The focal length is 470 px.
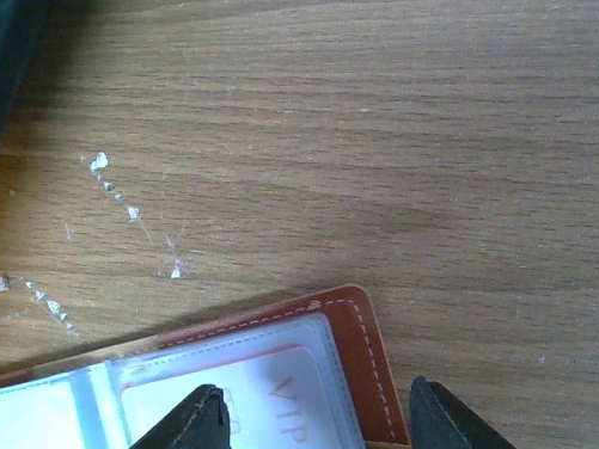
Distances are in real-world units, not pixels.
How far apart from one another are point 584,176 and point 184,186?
3.95 inches

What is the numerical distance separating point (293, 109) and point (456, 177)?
0.147 ft

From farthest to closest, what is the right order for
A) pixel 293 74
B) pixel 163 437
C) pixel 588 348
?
pixel 293 74, pixel 588 348, pixel 163 437

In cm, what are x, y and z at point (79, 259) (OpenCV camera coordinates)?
(-6.4, 1.0, 13.9)

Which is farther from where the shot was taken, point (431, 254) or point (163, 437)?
point (431, 254)

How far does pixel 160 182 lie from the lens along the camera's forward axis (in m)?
0.133

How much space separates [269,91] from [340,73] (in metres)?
0.019

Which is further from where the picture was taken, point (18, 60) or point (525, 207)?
point (18, 60)

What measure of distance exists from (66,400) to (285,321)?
6.8 centimetres

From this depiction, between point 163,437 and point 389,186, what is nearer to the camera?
point 163,437

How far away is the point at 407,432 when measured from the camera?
109mm

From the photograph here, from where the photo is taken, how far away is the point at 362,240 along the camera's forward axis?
11.8 centimetres

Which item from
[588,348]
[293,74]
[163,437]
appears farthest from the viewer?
[293,74]

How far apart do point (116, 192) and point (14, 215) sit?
0.036 meters

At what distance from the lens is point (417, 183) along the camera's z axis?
11.5 cm

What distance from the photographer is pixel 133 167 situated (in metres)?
0.135

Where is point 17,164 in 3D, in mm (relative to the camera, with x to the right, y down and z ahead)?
(-86, -18, 145)

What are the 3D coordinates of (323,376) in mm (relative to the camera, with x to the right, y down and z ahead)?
(6, 35, 106)

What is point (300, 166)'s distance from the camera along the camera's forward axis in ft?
0.402

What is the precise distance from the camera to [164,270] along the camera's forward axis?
13.1 cm

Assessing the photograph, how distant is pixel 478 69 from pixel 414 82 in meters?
0.015

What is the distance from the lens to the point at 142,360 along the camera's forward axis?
121 millimetres

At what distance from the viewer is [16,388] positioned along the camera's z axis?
5.24 inches
